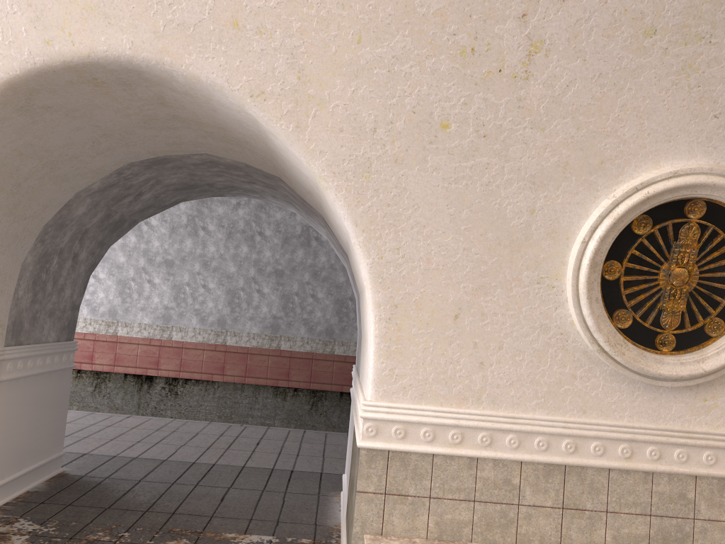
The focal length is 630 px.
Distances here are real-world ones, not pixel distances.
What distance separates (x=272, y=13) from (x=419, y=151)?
983 millimetres

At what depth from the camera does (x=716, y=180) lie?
10.5 feet

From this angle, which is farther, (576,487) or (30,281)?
(30,281)

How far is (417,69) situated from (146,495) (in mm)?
4315

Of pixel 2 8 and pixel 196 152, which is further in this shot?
pixel 196 152

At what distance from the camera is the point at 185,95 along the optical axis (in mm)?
3469

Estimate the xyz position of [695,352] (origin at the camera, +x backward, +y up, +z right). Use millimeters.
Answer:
(-3535, -452, 1875)

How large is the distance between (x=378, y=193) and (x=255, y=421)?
9.09 metres

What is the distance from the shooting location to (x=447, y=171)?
331cm

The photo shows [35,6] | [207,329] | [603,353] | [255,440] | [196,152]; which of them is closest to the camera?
[35,6]

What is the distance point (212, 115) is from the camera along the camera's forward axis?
3745 millimetres

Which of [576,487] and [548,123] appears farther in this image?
[576,487]

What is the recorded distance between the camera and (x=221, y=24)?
2977 millimetres

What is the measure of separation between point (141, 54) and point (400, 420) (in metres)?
2.33

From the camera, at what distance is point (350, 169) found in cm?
331

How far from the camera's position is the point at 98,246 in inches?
235

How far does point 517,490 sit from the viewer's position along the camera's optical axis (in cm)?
352

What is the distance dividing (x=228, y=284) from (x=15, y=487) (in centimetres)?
662

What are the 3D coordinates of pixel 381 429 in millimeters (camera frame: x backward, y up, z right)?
(-3513, -881, 105)

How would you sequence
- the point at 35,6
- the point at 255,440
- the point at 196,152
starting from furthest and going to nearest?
the point at 255,440, the point at 196,152, the point at 35,6

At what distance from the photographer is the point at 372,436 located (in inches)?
138

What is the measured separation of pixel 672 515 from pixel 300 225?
8.24 metres

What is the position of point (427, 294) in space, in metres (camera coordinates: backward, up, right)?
(-3.50, -0.12, 0.36)
